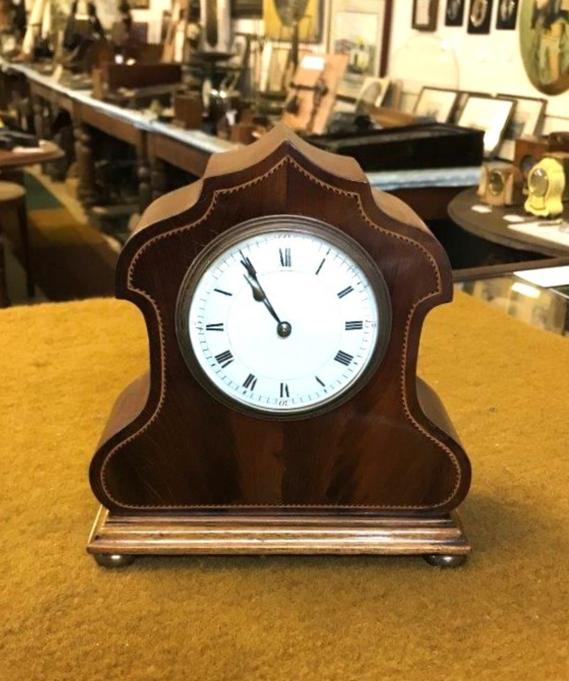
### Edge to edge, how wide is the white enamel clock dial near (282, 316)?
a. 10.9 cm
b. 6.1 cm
a.

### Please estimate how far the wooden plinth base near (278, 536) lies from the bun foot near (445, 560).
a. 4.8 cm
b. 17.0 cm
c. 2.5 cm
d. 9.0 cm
d.

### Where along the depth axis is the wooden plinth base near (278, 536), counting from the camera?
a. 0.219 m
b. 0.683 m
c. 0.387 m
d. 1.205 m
b.

